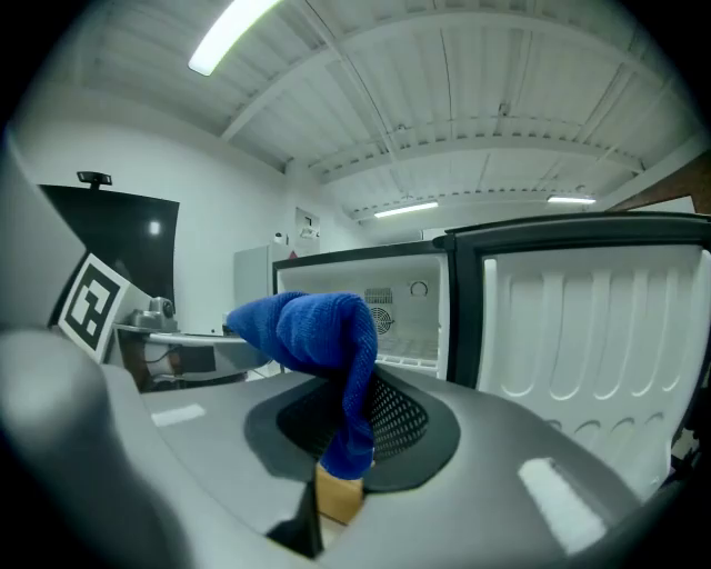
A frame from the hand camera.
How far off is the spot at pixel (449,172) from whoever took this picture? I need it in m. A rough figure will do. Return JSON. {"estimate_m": 2.23}
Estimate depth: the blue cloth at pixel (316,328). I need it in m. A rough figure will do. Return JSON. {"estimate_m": 0.08}
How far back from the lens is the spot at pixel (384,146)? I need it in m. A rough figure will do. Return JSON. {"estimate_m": 1.84}
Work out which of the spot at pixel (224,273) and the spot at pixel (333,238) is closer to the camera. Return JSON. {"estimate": "spot at pixel (224,273)"}
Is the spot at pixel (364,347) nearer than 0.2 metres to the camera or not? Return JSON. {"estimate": true}
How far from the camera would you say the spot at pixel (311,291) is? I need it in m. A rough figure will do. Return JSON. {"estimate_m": 0.50}
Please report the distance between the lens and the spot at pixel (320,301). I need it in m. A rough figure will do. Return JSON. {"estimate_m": 0.09}
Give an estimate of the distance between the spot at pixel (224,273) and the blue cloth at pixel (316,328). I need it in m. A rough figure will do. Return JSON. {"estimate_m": 1.78}
